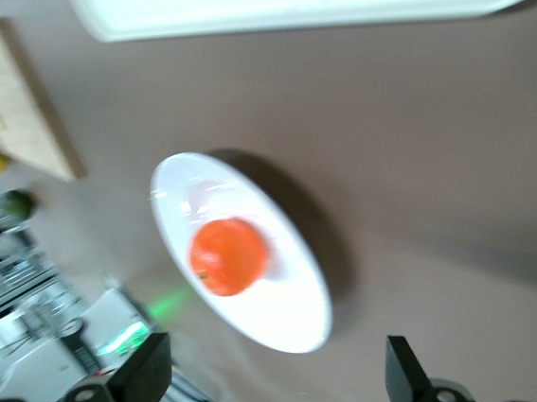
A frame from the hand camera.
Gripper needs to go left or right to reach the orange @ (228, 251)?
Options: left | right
left
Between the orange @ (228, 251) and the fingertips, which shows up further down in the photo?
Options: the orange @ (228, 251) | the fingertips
the fingertips
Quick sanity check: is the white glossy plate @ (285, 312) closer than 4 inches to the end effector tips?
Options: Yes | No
No
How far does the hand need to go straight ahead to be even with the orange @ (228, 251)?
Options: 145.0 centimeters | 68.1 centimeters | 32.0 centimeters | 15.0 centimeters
15.0 centimeters
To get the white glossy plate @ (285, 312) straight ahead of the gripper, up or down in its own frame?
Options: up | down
down
